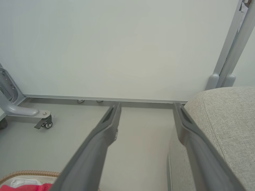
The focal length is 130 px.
In the real scene, the surface at 29,165 and the surface at 167,117 are separated by 59.8 centimetres, point to point.
Between the small caster at 43,121 and the surface at 29,165, the one lying at greater depth is the small caster at 43,121.
The distance from the small caster at 43,121 to the surface at 19,166 is 18.5 centimetres.
The distance from the camera to the surface at 167,117 exceeds that to the surface at 233,58 by 18.6 centimetres.
Of the surface at 63,74 and the surface at 239,63, the one sitting further away is the surface at 63,74.
From the lens, the surface at 19,166 is about 51.7 centimetres away.
Between the surface at 100,91 and the surface at 63,74, the distance is 17.4 centimetres.
